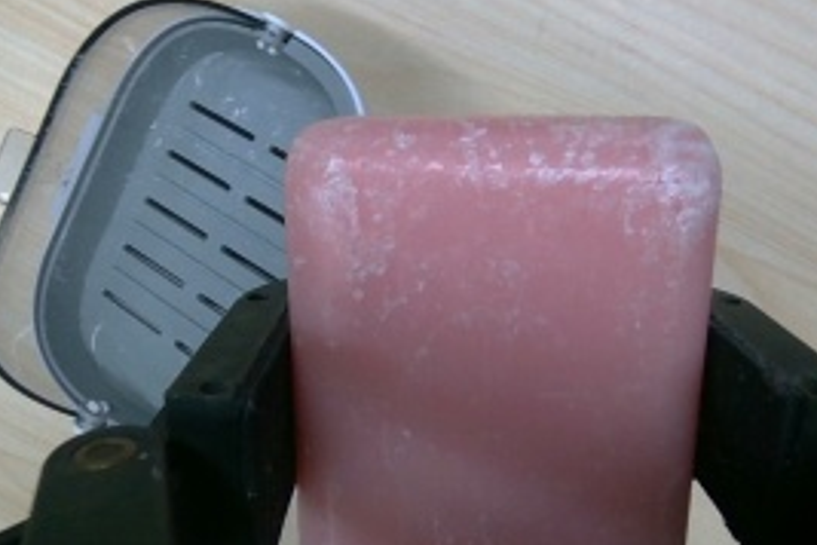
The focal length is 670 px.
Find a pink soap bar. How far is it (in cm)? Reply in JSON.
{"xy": [500, 240], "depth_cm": 7.2}
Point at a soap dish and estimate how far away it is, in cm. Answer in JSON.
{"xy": [136, 240], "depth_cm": 20.7}
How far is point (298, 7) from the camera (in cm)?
22.3
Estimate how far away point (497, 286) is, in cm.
7.3
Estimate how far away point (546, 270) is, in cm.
7.3
